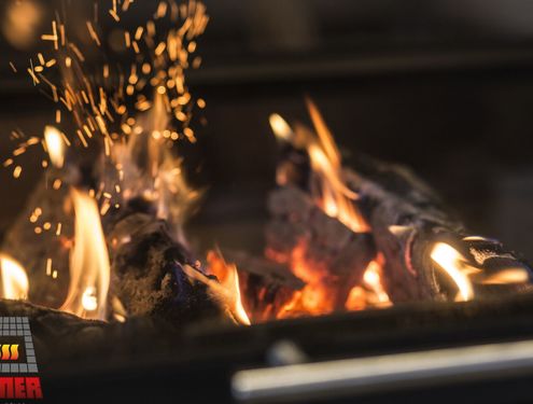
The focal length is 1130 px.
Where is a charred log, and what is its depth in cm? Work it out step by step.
Pixel: (317, 241)
Edges: (268, 200), (361, 279)
Size in the image = √((361 - 268)² + (279 - 200)²) = 122 px
Actual size ≈ 11.3 cm
Depth = focal length × actual size / size in the image = 1130 × 11.3 / 122 = 104.7 cm
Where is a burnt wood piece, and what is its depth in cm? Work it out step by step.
Pixel: (157, 270)
Edges: (110, 216), (222, 321)
Size in the image = √((222 - 110)² + (321 - 216)²) = 154 px
Actual size ≈ 12.1 cm
Depth = focal length × actual size / size in the image = 1130 × 12.1 / 154 = 88.8 cm
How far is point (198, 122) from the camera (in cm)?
118.3
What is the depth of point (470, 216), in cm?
118.8
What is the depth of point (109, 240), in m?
0.94
